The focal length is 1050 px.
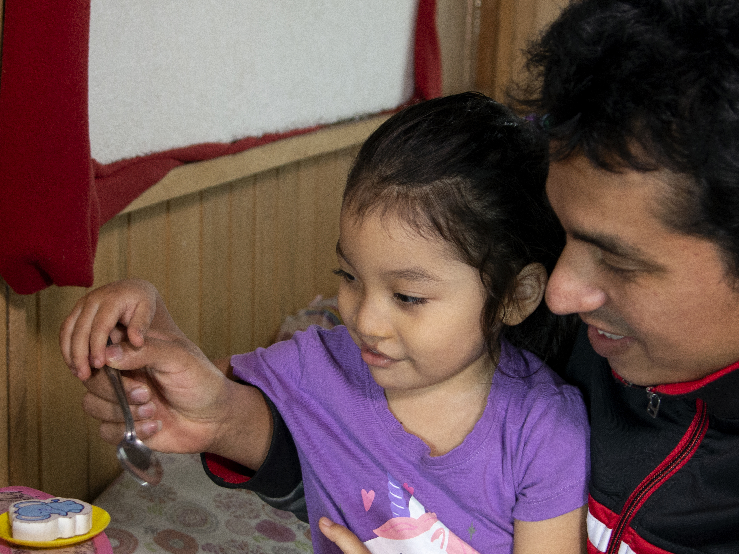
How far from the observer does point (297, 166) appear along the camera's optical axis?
2.35 metres

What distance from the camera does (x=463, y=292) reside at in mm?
1043

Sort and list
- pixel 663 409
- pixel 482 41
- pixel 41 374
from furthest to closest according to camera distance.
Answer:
pixel 482 41 → pixel 41 374 → pixel 663 409

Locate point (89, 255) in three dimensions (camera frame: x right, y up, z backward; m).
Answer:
(-0.35, 0.03, -1.32)

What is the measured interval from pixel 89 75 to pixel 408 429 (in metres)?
0.69

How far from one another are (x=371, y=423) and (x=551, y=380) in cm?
20

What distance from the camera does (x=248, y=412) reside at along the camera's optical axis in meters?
1.15

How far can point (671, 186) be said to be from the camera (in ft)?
2.70

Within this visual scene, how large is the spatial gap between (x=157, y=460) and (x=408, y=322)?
30 centimetres

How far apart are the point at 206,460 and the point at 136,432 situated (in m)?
0.13

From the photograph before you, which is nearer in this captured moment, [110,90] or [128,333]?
[128,333]

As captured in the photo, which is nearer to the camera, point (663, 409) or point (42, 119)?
point (663, 409)

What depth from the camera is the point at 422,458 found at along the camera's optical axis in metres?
1.11

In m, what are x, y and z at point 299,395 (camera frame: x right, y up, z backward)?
(-0.08, -0.13, -1.19)

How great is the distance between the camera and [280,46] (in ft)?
6.67

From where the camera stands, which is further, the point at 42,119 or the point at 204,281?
the point at 204,281

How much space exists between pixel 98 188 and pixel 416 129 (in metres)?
0.55

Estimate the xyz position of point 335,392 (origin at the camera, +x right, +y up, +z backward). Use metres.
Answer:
(-0.04, -0.13, -1.17)

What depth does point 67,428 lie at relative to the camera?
1.59 meters

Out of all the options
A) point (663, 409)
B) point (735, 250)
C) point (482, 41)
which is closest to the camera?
point (735, 250)

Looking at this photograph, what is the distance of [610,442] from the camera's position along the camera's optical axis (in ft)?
3.49

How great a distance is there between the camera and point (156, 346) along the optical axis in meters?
1.07

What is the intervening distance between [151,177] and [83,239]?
29 cm
